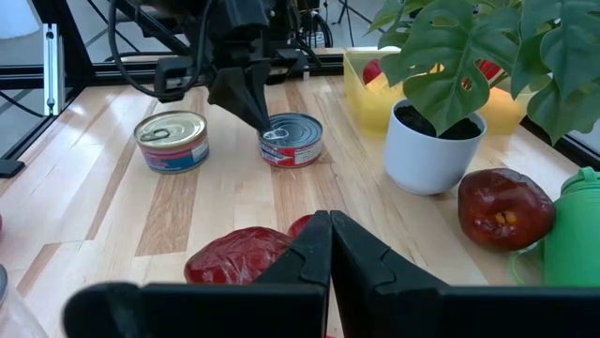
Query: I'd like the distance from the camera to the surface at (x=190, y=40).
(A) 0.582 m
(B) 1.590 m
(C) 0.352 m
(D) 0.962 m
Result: (C)
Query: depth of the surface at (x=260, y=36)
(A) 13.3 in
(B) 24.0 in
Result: (A)
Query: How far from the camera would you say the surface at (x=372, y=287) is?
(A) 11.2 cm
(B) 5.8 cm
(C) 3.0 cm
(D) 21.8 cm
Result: (B)
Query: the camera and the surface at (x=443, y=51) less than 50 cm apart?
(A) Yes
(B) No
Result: (A)
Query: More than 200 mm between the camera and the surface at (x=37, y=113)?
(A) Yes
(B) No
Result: (A)
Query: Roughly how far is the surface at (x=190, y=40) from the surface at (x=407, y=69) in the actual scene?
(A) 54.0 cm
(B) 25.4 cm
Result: (B)
